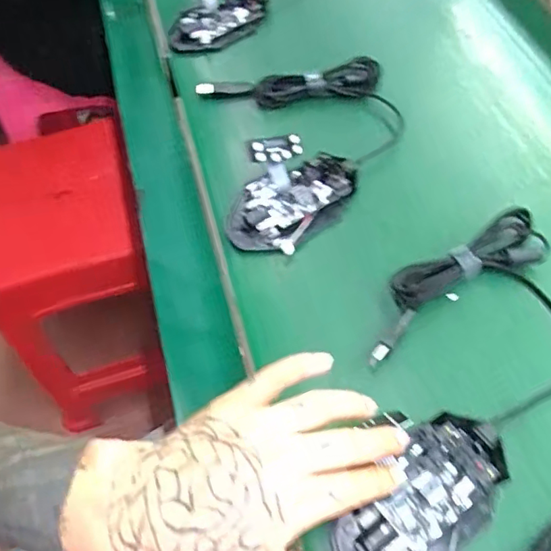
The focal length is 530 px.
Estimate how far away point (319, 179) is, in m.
0.436
